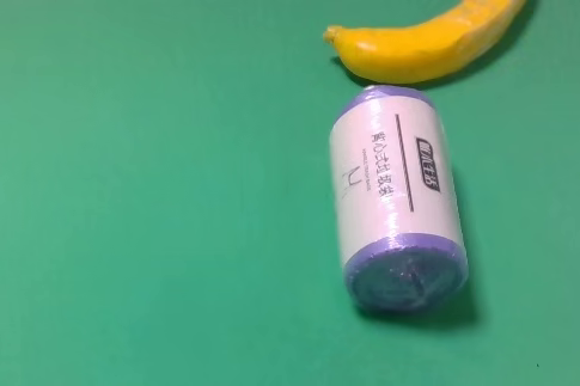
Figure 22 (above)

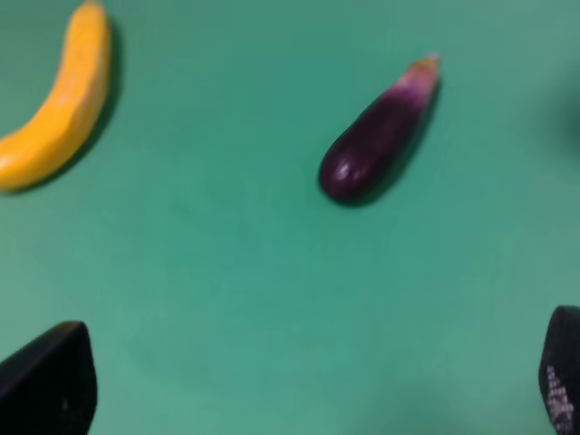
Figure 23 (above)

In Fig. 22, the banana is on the right.
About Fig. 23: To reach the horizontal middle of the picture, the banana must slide right.
